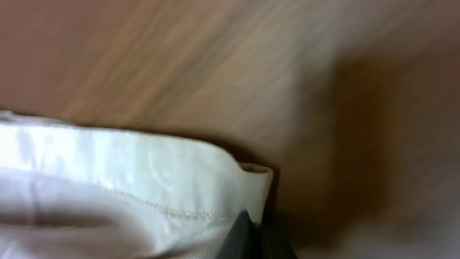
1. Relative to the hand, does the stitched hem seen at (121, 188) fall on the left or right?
Left
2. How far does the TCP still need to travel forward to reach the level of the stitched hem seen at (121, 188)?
2.9 cm
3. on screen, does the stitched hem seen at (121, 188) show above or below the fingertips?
Above
